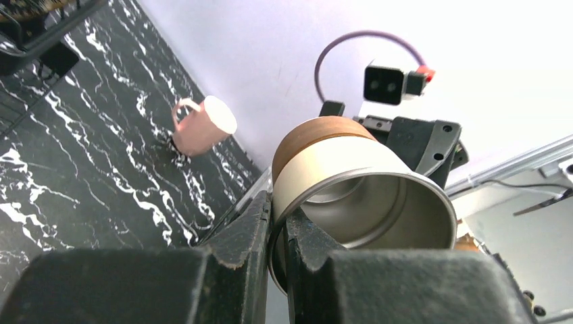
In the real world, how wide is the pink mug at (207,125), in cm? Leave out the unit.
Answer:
11.7
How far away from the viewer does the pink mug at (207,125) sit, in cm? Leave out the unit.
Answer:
53.5
